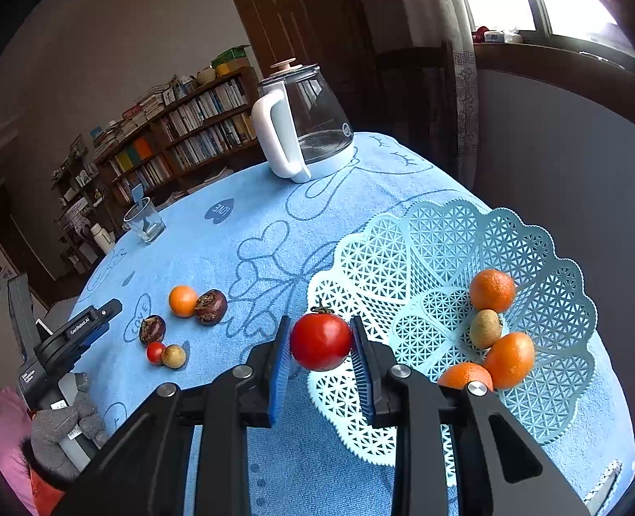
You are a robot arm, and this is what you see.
<question>Distance of pixel (381, 91) relative to the basket at (441, 254), in inches? Roughly is fine. Answer in JSON.</question>
<answer>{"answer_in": 59}</answer>
<question>For pixel (357, 452) and the basket at (441, 254), which is farther from the camera? Answer in JSON.</question>
<answer>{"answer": "basket at (441, 254)"}</answer>
<question>Which of pixel (258, 310) or the tomato at (320, 341) is the shorter distance from the camera? Answer in JSON.</question>
<answer>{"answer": "tomato at (320, 341)"}</answer>
<question>Which of these two is further from the camera: pixel (457, 114), pixel (410, 218)? Answer in JSON.</question>
<answer>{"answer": "pixel (457, 114)"}</answer>
<question>what is distance of pixel (465, 373) to the camera
I need it in inches. Roughly is fine. Answer in JSON.</question>
<answer>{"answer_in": 5}</answer>
